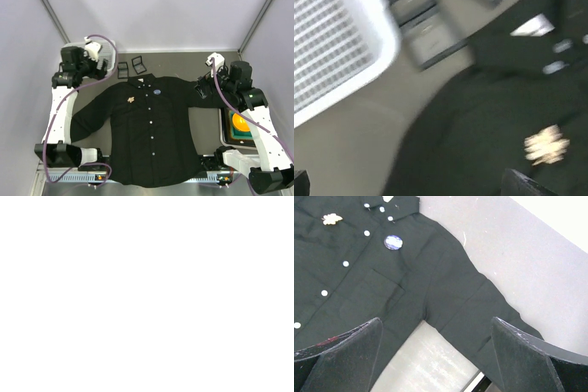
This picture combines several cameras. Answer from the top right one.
To fit around the gold brooch located at column 546, row 145, the fingers should spread 5.1 centimeters.
